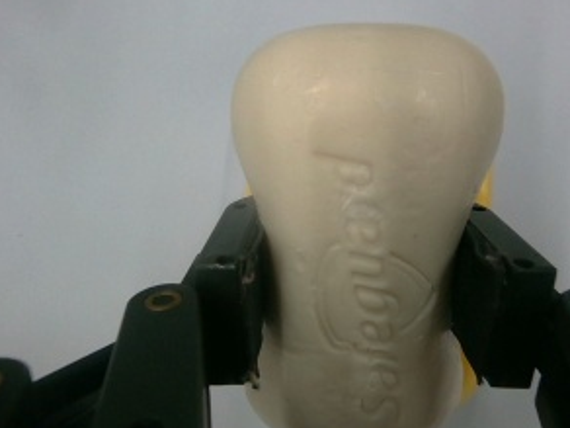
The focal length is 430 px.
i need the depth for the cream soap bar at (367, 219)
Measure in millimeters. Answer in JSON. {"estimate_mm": 66}
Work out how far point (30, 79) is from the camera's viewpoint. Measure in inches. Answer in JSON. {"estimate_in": 7.9}
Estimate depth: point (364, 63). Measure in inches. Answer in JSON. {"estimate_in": 2.4}
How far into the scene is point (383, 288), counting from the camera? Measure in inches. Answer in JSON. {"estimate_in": 2.7}
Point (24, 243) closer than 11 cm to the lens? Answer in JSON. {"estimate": false}
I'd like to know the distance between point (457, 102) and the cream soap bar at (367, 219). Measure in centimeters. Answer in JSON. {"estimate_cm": 2.3}
